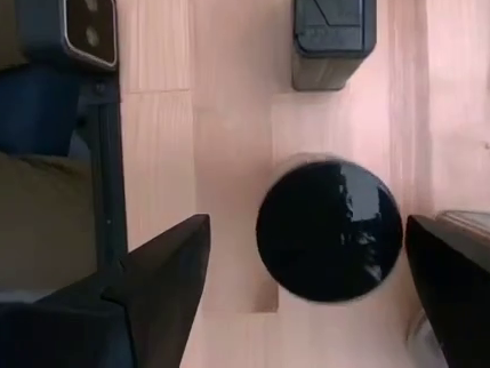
The camera's distance to the black-lidded jar at pixel (330, 224) comes out to 4.2 inches.
